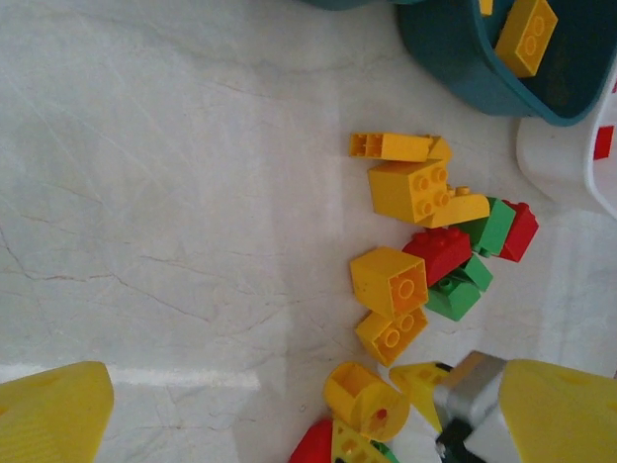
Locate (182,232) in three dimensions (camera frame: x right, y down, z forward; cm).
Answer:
(-6.7, 0.1, 20.6)

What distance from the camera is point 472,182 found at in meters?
0.33

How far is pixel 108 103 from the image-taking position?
17.6cm

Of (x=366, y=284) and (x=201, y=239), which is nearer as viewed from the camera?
(x=201, y=239)

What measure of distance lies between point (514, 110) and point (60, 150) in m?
0.27

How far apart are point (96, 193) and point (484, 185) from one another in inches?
11.69

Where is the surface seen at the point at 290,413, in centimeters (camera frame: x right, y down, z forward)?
(-1.3, 12.8, 27.0)

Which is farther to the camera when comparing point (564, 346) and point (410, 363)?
point (564, 346)

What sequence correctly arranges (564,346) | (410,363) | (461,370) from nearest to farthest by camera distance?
1. (461,370)
2. (410,363)
3. (564,346)

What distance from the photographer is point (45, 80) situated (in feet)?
0.53

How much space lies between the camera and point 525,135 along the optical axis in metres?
0.33

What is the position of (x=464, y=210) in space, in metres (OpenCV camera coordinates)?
(0.111, -0.015, 0.277)

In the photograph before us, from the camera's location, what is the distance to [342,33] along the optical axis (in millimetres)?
233

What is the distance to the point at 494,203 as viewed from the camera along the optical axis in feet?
0.97

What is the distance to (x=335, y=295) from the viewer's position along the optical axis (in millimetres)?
271

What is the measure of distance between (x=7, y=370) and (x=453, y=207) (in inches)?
10.64

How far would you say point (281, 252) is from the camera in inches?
9.49

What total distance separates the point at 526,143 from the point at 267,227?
0.779 feet

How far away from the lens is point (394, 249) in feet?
0.89

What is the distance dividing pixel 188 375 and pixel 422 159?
0.634ft

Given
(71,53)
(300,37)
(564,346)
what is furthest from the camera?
(564,346)

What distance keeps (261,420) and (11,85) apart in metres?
0.23

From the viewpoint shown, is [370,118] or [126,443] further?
[370,118]
